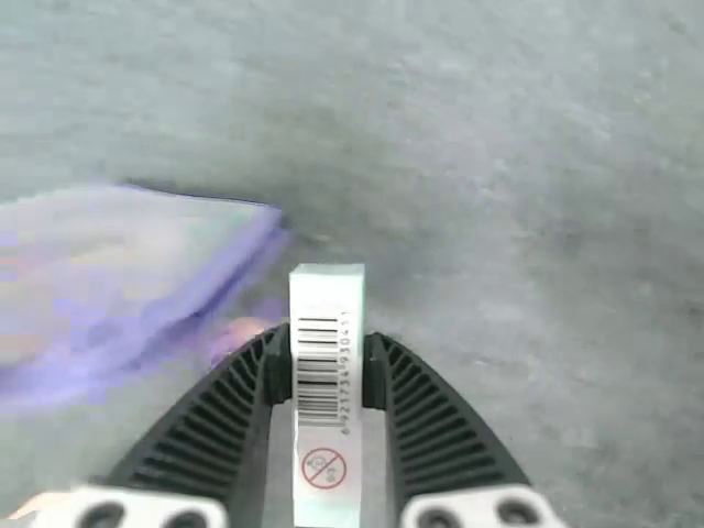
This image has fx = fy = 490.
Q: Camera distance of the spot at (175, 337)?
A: 330 millimeters
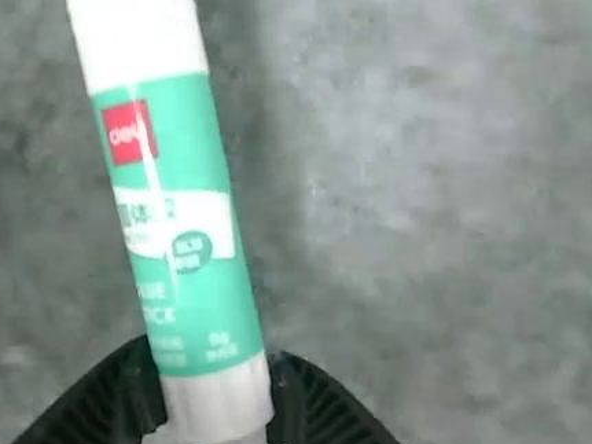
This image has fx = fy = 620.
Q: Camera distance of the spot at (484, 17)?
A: 128 millimeters
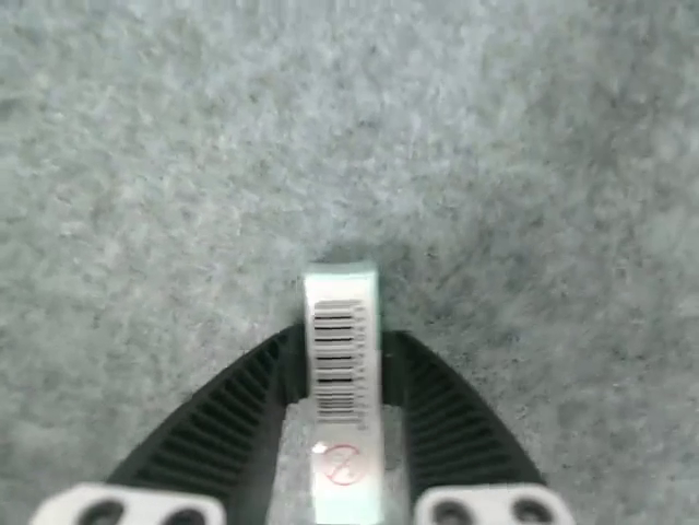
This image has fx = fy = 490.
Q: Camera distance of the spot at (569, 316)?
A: 125 millimeters
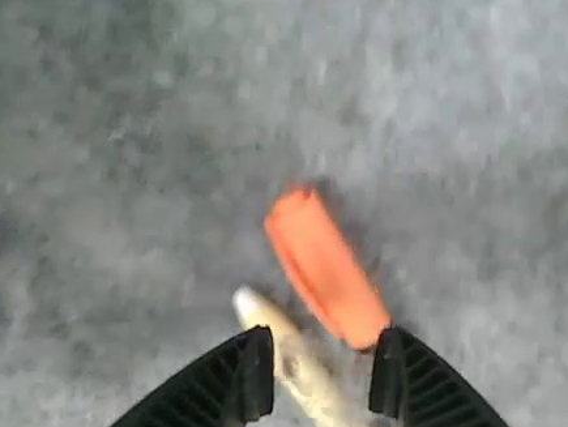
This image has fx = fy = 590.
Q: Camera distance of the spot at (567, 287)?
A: 143 millimeters
